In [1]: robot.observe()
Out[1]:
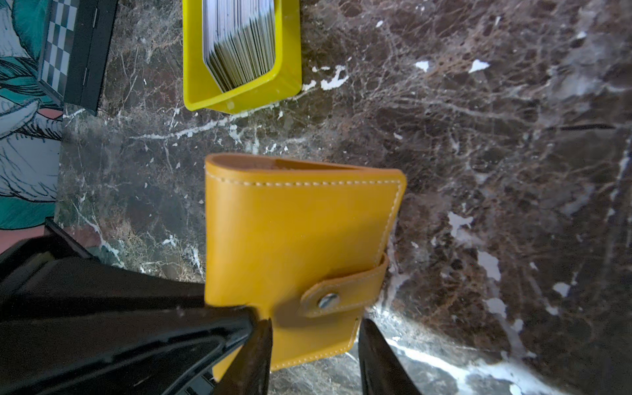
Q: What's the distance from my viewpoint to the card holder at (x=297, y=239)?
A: The camera depth at the card holder at (x=297, y=239) is 8.5 centimetres.
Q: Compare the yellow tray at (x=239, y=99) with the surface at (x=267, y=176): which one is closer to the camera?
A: The nearer to the camera, of the yellow tray at (x=239, y=99) and the surface at (x=267, y=176), is the surface at (x=267, y=176).
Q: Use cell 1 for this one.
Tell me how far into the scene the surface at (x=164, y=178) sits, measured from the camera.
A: The surface at (x=164, y=178) appears at a camera distance of 26.0 centimetres.
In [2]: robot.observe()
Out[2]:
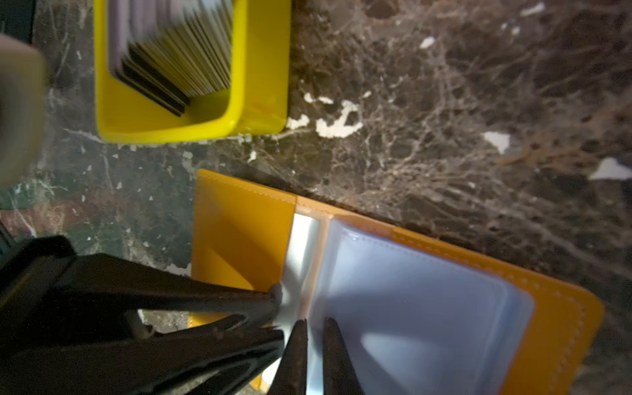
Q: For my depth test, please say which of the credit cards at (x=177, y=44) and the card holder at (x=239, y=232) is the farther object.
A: Of the credit cards at (x=177, y=44) and the card holder at (x=239, y=232), the more distant from the viewpoint is the card holder.
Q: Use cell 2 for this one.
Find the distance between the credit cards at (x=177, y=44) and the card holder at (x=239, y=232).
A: A straight line from the credit cards at (x=177, y=44) to the card holder at (x=239, y=232) would be 8.0 centimetres long.
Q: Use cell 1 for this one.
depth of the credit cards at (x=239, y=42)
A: The credit cards at (x=239, y=42) are at a depth of 14.6 centimetres.
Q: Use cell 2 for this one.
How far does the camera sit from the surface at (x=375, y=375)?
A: By my estimate, the surface at (x=375, y=375) is 9.1 centimetres from the camera.
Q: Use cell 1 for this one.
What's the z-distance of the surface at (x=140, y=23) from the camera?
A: From where the picture was taken, the surface at (x=140, y=23) is about 28.5 centimetres away.
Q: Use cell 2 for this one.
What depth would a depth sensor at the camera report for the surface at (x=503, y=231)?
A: The camera is separated from the surface at (x=503, y=231) by 7.4 centimetres.
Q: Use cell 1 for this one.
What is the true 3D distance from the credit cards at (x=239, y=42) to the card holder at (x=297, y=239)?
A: distance from the credit cards at (x=239, y=42) to the card holder at (x=297, y=239) is roughly 13.6 centimetres
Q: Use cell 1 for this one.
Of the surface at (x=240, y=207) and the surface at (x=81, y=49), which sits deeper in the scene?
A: Of the surface at (x=240, y=207) and the surface at (x=81, y=49), the camera is farther from the surface at (x=81, y=49).
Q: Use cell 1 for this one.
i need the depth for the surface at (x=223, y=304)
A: The surface at (x=223, y=304) has a depth from the camera of 9.0 centimetres.
